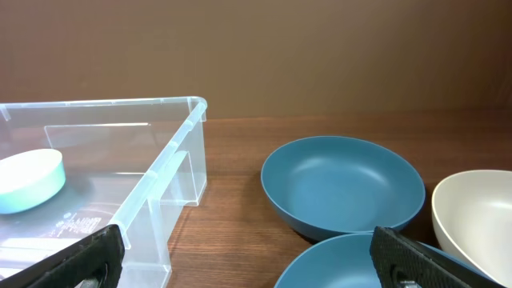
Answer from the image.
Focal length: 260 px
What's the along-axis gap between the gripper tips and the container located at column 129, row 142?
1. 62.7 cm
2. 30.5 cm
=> 2
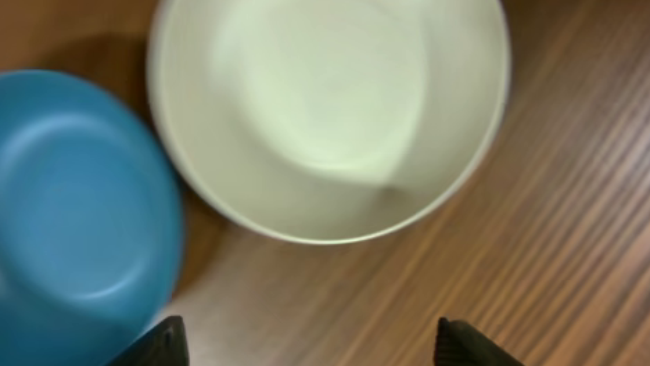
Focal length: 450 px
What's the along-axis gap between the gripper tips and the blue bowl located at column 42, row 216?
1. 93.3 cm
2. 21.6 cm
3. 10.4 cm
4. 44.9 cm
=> 2
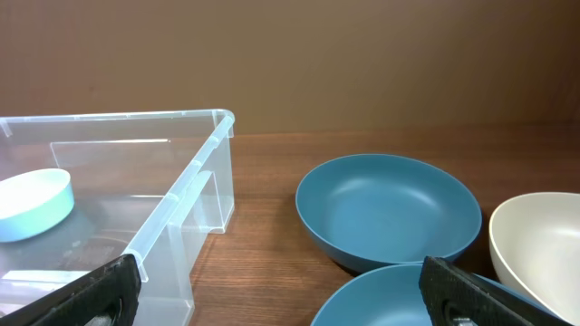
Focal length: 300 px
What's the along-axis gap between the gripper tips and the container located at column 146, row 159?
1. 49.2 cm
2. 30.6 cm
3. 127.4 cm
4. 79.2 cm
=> 2
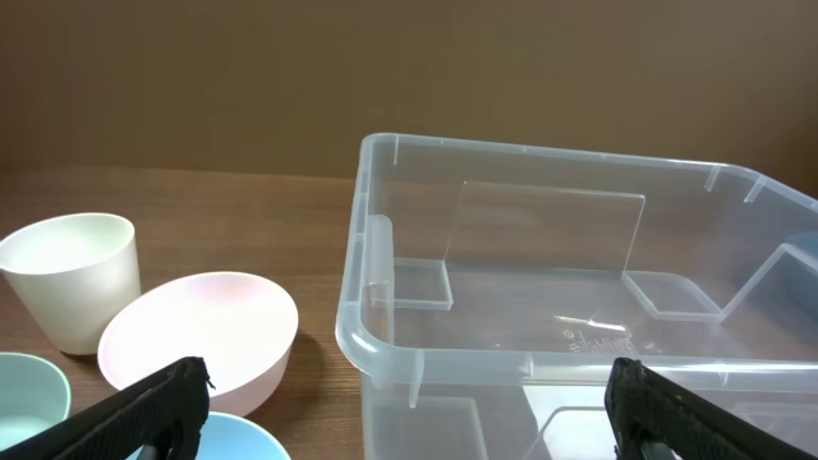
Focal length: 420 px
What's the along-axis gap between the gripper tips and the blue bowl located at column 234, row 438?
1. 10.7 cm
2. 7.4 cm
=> 2
